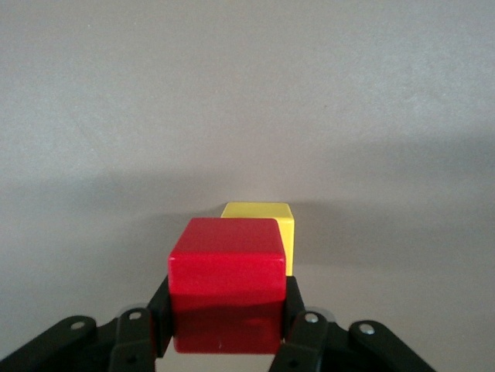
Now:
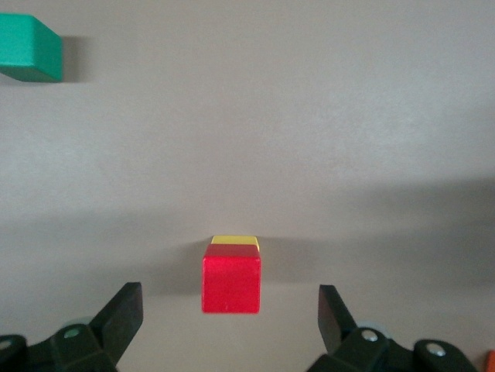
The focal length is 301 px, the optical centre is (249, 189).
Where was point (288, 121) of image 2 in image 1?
[335, 26]
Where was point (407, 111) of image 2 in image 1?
out of view
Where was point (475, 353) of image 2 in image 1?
out of view
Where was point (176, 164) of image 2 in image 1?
[169, 101]
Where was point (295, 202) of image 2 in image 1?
[345, 153]
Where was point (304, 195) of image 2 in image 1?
[358, 142]
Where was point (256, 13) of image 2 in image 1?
out of view
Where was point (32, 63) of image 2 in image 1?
out of view
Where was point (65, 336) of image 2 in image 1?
on the gripper
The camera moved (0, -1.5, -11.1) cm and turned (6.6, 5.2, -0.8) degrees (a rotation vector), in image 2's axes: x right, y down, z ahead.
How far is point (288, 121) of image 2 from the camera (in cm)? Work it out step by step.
Same point in image 1: (335, 26)
Lens distortion: small
Corrected for the turn = (335, 26) rotated by (-6.6, -5.2, 0.8) degrees = (304, 72)
Disparity in y = 72 - 121 = -49 px
Pixels from centre = 72 - 189 = -117 px
Depth = (focal length * move down - pixels from centre * move ahead) / disparity = (301 * (-1.5) - (-117) * (-11.1)) / (-49) = (-451.5 - 1298.7) / (-49) = -1750.2 / (-49) = 35.7 cm
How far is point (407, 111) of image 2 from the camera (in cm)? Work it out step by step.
Same point in image 1: out of view, so can't triangulate
Depth: about 35.7 cm
